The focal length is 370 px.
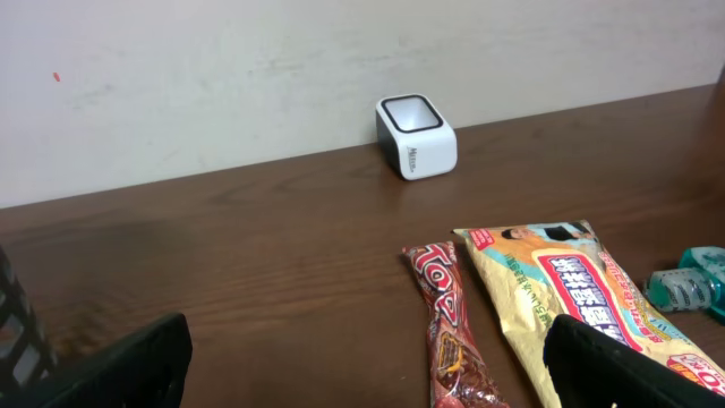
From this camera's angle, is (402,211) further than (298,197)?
No

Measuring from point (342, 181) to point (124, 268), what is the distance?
288mm

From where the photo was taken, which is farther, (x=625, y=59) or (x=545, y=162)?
(x=625, y=59)

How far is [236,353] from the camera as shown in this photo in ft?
0.97

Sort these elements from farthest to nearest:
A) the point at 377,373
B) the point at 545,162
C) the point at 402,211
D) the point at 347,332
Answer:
1. the point at 545,162
2. the point at 402,211
3. the point at 347,332
4. the point at 377,373

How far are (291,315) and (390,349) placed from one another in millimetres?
94

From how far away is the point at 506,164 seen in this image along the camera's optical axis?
550 mm

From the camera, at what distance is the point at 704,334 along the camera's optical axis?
27.6cm

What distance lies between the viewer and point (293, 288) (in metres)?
0.35

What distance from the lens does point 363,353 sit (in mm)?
286

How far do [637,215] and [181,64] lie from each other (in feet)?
2.02

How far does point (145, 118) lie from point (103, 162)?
0.10 meters

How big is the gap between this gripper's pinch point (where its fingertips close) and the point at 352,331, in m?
0.22

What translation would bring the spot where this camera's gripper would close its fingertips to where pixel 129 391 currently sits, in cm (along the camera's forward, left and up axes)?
(-2.2, 4.6, -0.4)

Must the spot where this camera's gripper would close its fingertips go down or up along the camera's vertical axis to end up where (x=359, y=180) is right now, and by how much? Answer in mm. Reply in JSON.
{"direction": "up", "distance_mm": 69}

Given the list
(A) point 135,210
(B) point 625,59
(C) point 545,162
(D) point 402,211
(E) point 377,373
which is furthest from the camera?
(B) point 625,59

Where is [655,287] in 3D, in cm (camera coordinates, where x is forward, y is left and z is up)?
(30.0, -23.9, -6.8)

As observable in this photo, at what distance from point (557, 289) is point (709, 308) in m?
0.13

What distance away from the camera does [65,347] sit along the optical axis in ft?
1.02

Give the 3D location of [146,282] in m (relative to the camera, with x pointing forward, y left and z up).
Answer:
(0.376, 0.225, -0.080)

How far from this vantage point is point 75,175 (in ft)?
1.78

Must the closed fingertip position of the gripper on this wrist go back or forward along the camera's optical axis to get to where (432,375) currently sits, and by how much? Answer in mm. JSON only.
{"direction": "forward", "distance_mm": 153}

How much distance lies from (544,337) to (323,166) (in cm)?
41.7

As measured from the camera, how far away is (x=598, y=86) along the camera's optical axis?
0.74 metres

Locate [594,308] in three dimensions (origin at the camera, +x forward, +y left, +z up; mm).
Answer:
(260, -163, -74)

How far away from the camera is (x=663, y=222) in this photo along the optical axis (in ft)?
1.33
